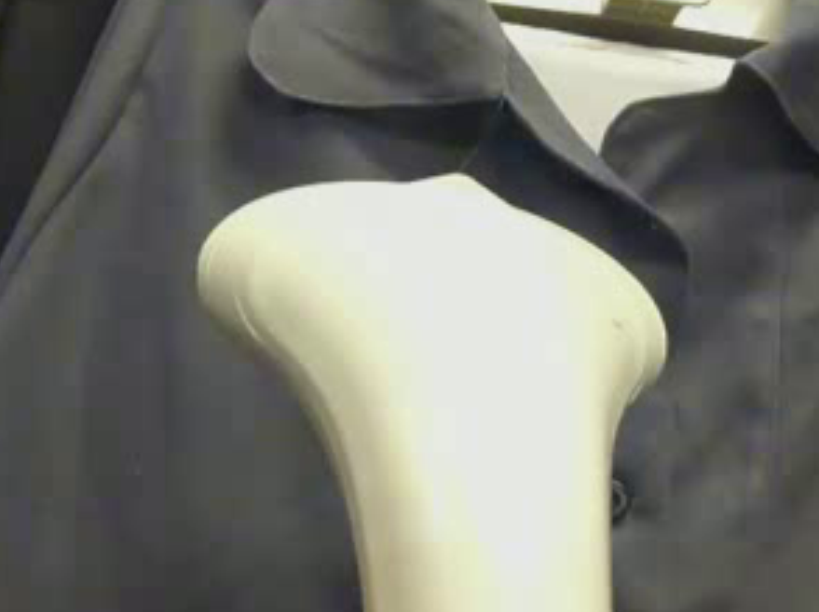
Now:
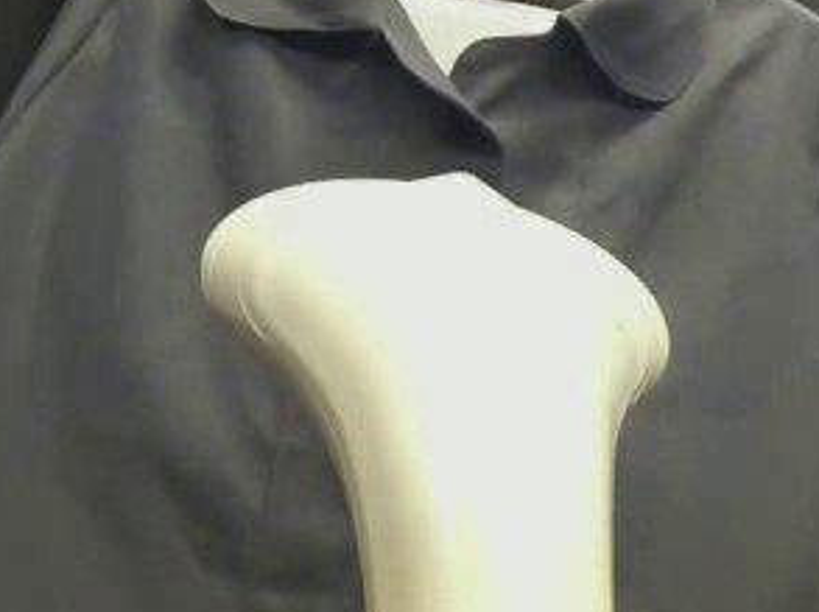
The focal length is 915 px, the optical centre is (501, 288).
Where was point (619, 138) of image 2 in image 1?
out of view
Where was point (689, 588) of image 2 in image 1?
out of view
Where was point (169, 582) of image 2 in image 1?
out of view
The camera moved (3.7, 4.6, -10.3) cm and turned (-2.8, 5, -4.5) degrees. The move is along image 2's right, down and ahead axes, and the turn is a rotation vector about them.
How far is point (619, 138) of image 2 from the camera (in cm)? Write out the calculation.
In image 1: out of view, so can't triangulate
Depth by eye ≈ 43.1 cm
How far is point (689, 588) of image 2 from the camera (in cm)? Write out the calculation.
In image 1: out of view, so can't triangulate
Depth by eye ≈ 37.9 cm
